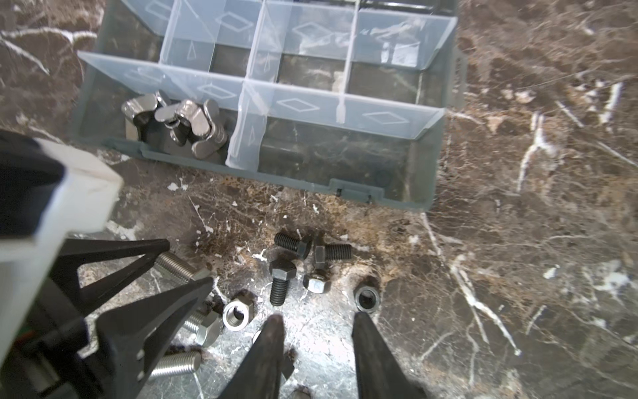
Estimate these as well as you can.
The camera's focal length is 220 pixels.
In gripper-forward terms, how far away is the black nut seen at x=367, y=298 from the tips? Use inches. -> about 3.0 in
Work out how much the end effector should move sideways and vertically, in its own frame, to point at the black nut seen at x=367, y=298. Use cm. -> right 4.2 cm and down 7.2 cm
